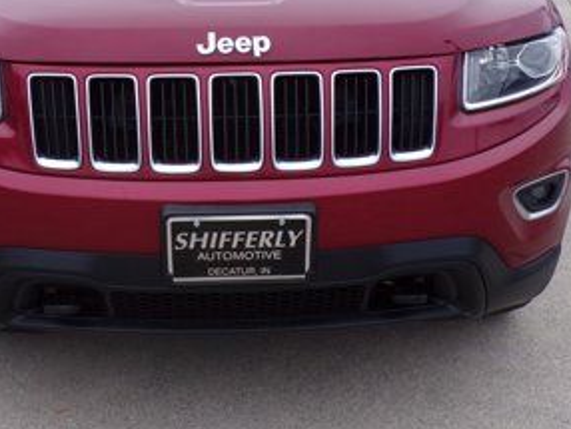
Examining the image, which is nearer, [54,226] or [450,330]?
[54,226]

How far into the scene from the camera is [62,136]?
199cm

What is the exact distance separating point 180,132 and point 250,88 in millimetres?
187

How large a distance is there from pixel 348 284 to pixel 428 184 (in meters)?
0.30

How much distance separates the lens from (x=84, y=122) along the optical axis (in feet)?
6.44

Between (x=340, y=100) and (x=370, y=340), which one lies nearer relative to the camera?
(x=340, y=100)

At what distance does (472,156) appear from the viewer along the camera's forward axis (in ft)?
6.81

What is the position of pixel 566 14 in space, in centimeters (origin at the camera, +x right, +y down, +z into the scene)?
(255, -183, 802)

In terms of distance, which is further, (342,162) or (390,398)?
(390,398)

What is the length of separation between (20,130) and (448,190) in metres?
0.99

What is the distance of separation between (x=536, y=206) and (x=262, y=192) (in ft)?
2.36

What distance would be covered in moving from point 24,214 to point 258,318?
0.61 metres

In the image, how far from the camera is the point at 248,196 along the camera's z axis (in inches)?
76.7

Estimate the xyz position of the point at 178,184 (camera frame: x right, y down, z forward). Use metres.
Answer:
(-0.24, -0.07, 1.96)

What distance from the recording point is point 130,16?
1.98 metres

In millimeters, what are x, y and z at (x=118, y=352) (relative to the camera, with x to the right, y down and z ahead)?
(-522, 428, 2746)

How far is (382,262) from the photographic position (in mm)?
2034

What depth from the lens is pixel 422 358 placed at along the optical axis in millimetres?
2762

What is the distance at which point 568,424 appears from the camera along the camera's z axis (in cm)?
248

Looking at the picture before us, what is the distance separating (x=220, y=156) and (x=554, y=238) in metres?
0.92

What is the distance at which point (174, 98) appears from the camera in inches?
76.9
